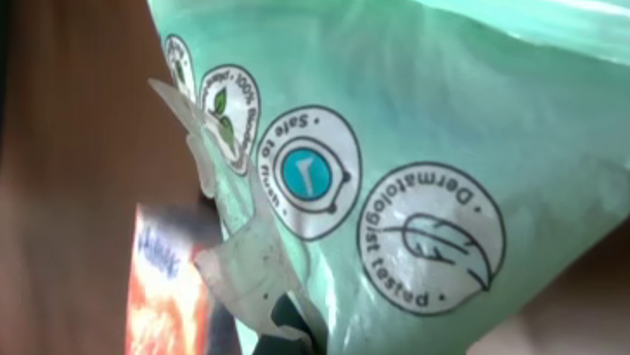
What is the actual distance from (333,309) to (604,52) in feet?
0.151

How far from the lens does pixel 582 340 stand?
13.3cm

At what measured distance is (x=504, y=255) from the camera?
66mm

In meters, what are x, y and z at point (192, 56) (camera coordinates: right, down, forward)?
(-0.021, -0.021, 0.095)

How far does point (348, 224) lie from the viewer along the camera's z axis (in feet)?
0.240

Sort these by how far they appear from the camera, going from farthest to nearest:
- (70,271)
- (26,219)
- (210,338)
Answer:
(26,219), (70,271), (210,338)

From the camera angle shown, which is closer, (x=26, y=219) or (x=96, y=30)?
(x=96, y=30)

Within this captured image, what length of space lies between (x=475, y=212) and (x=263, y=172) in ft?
0.102

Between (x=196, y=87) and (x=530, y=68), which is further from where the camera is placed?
(x=196, y=87)

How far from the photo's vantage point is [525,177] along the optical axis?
6.4 centimetres

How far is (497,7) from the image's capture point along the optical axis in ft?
0.228

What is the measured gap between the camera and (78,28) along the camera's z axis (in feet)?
1.078

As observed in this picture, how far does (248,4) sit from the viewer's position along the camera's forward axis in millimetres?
91

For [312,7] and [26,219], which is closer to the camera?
[312,7]

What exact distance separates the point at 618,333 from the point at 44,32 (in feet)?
1.228

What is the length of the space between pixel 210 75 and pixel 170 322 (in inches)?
5.76

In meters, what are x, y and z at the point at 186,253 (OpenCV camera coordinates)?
(-0.046, 0.027, 0.208)

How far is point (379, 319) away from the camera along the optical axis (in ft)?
0.231

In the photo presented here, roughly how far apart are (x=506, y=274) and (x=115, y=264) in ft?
0.962

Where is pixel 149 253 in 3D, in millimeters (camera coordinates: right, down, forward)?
(-64, 29, 225)

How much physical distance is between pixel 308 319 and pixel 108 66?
0.265 m

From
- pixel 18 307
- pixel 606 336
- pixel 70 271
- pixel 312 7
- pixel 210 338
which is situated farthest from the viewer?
pixel 18 307

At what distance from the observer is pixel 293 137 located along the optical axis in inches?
3.11
